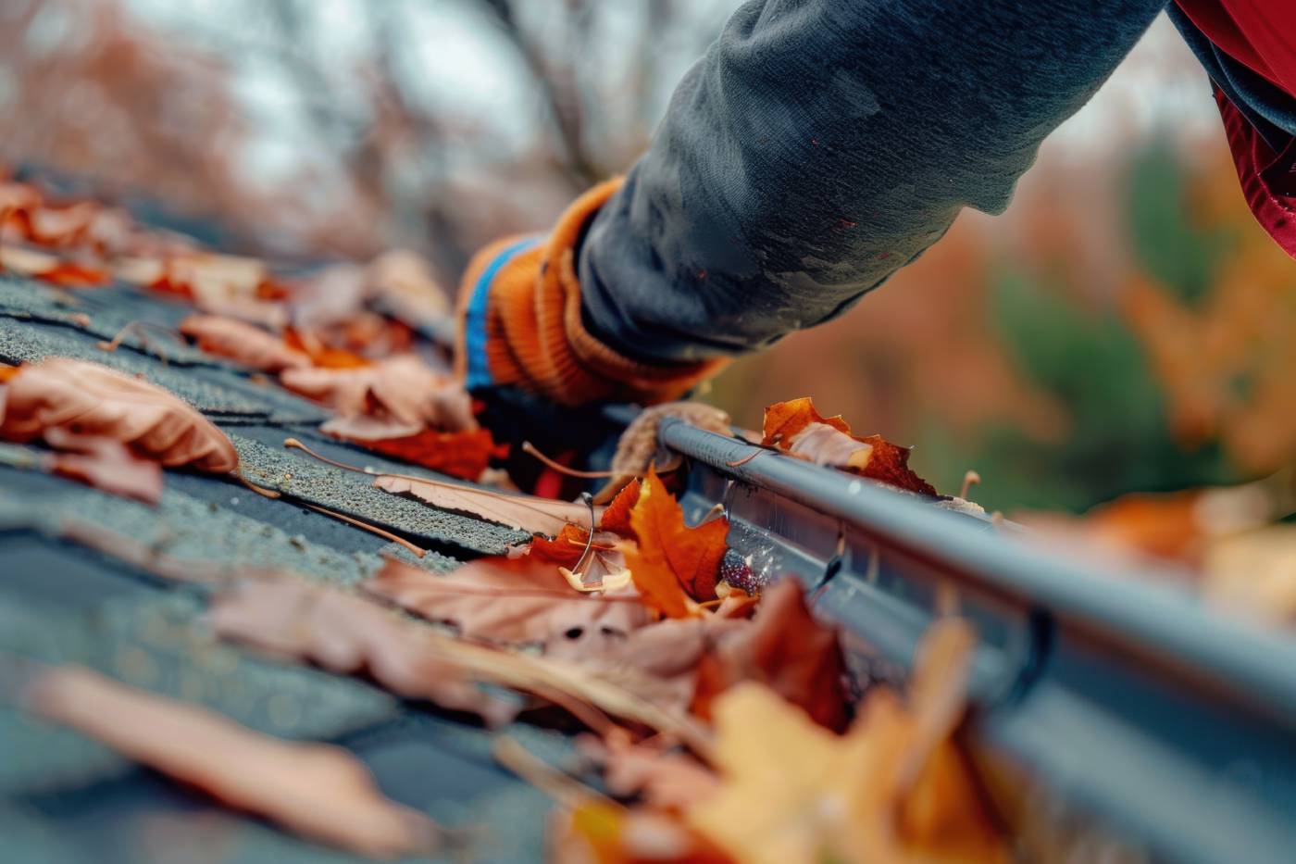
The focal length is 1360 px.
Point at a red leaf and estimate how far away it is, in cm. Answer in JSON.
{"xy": [509, 602], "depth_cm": 53.8}
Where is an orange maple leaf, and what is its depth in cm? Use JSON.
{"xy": [839, 445], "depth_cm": 60.1}
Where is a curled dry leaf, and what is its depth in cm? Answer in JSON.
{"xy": [423, 654], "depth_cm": 45.7}
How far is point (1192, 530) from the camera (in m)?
0.373
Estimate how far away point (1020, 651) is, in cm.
41.8
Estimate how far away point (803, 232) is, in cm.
73.3
